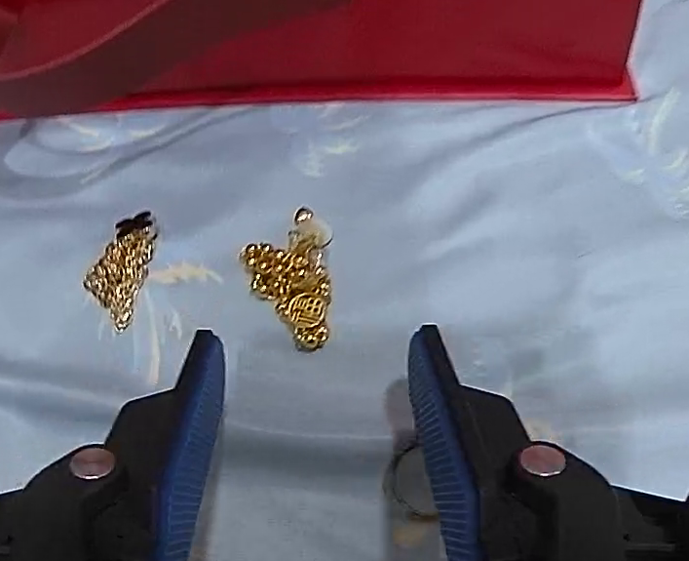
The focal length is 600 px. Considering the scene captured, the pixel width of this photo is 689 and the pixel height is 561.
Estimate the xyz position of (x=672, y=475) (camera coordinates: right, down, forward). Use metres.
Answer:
(0.076, 0.048, 0.122)

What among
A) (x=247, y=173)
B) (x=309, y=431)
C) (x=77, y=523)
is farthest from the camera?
(x=247, y=173)

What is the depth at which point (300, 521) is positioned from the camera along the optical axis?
13.1 cm

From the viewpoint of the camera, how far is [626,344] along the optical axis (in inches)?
5.49

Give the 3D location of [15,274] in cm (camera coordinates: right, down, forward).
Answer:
(-10.6, 0.1, 17.5)

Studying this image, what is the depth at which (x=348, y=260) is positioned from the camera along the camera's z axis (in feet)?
0.535

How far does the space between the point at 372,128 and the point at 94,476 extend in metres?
0.138

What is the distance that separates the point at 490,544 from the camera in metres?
0.072

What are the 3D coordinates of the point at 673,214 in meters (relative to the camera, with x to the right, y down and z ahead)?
(0.095, -0.016, 0.155)

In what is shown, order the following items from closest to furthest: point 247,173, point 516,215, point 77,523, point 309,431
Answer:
point 77,523, point 309,431, point 516,215, point 247,173

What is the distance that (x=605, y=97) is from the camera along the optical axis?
0.178 meters

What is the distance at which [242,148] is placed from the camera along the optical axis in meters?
0.188

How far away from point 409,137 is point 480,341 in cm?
7.0

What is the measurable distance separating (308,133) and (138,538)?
14.2cm

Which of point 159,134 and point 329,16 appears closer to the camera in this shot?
point 329,16

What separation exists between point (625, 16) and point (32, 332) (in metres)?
0.201

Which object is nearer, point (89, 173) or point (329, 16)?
point (329, 16)

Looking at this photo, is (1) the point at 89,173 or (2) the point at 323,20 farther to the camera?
(1) the point at 89,173

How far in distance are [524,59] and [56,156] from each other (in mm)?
167

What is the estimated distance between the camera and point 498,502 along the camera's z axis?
0.078m

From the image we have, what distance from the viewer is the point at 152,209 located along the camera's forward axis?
0.180 m

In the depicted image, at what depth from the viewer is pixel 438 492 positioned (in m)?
0.096

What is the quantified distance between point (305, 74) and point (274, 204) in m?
0.048
